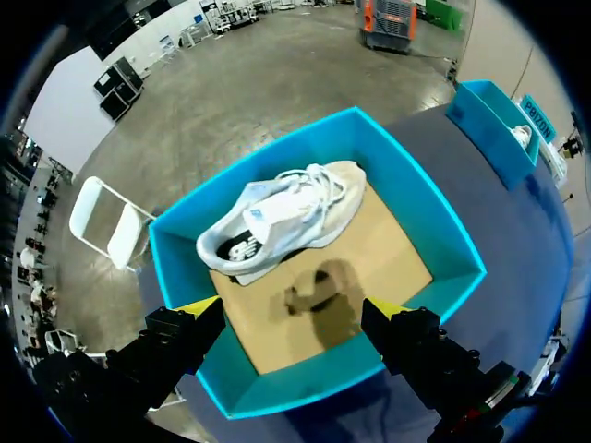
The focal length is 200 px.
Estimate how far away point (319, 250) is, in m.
0.328
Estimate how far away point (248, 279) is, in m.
0.316
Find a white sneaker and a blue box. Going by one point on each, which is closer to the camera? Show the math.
White sneaker: pixel (290, 212), depth ≈ 26.0 cm
Blue box: pixel (345, 136), depth ≈ 29.0 cm
Compare the depths: 26.0 < 29.0
Answer: white sneaker
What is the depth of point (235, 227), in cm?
30.2
